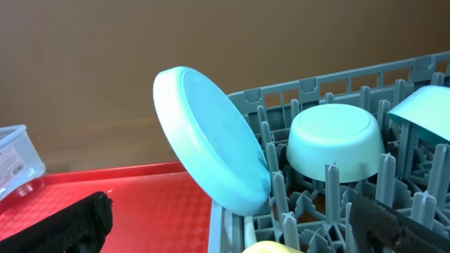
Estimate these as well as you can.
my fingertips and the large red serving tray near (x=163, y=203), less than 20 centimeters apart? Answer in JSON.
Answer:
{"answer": false}
